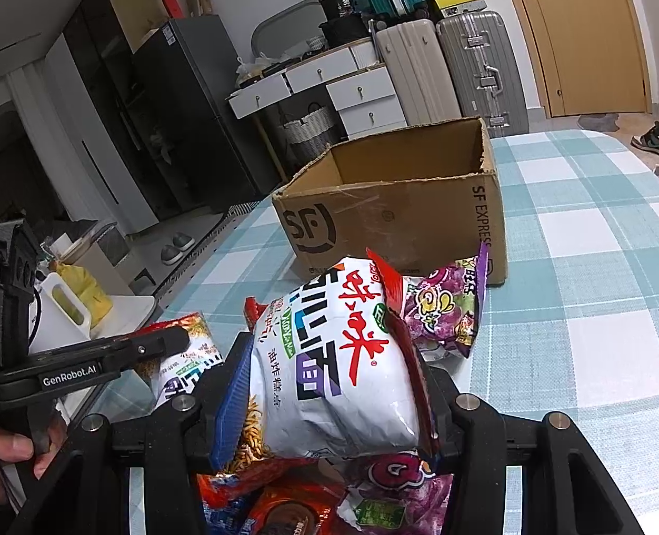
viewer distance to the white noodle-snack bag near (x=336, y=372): 3 inches
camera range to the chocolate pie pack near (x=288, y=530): 5 inches
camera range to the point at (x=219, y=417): 3 inches
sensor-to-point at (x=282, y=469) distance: 6 inches
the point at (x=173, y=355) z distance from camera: 8 inches
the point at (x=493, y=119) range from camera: 52 inches
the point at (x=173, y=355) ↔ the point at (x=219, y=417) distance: 6 inches
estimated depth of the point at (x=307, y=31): 66 inches
